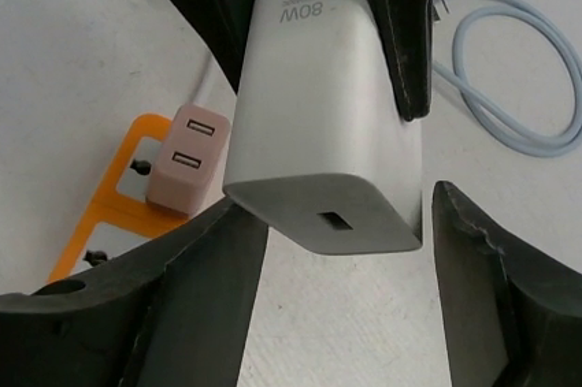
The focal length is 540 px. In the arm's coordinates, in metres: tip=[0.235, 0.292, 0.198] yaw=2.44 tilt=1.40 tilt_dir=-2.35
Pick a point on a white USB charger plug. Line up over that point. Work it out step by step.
White USB charger plug: at (323, 163)
Going straight down, the gripper lands at: (348, 193)
Gap right in the image ≈ -0.022 m
Gap up in the image ≈ -0.014 m, after correcting for the viewing angle (in raw pixels, the point is above the landing spot)
Image right, in the arm's axes = (cos(yaw), sin(yaw)) = (cos(2.44), sin(2.44)) = (-0.764, 0.645)
Image up, in the arm's axes = (-sin(yaw), cos(yaw)) = (-0.645, -0.764)
Move = gap right × image right + gap up × image up = -0.022 × (-0.764, 0.645) + (-0.014) × (-0.645, -0.764) = (0.026, -0.003) m
Target = tip + move = (0.235, 0.292) + (0.026, -0.003) = (0.261, 0.289) m
Length of the move = √(0.026² + (-0.003)²) = 0.026 m
Lined up before the move (within 0.02 m)? 0.026 ≥ 0.02, so no
